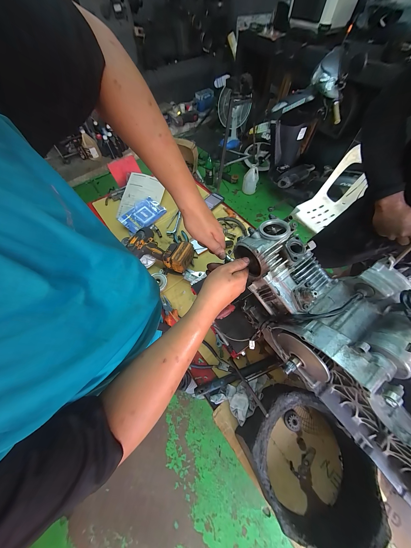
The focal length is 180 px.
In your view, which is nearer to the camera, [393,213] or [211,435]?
[393,213]

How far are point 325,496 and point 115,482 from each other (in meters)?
1.006

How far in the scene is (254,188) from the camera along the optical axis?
2.012 m

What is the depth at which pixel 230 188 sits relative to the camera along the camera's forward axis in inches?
84.75

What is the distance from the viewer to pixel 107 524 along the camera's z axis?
87.4 centimetres

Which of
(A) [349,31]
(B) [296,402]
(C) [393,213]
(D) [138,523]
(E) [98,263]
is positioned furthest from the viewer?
(A) [349,31]

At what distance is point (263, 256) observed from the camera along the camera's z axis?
13.27 inches

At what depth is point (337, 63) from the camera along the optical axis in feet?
4.347

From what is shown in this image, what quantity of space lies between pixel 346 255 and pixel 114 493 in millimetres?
1538

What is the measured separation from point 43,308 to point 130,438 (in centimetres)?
20.4

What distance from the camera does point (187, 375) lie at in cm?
107.3

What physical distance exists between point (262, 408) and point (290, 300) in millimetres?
287

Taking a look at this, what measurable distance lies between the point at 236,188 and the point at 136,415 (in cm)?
228.1

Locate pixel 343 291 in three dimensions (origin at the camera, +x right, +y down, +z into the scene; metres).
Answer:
(0.259, 0.033, 0.343)

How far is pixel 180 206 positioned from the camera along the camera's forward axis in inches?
13.33

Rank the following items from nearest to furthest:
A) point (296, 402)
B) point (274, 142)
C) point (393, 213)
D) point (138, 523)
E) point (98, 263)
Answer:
1. point (98, 263)
2. point (296, 402)
3. point (393, 213)
4. point (138, 523)
5. point (274, 142)

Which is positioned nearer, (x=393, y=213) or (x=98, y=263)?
(x=98, y=263)

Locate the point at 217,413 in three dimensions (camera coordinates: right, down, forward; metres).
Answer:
(0.034, 0.400, 0.526)

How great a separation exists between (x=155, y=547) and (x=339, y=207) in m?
2.186

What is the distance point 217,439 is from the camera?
101.8 centimetres

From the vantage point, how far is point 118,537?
2.808 feet

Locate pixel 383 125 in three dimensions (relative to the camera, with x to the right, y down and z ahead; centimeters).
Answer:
(109.2, -90.9, 112.5)

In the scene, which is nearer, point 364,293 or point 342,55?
point 364,293
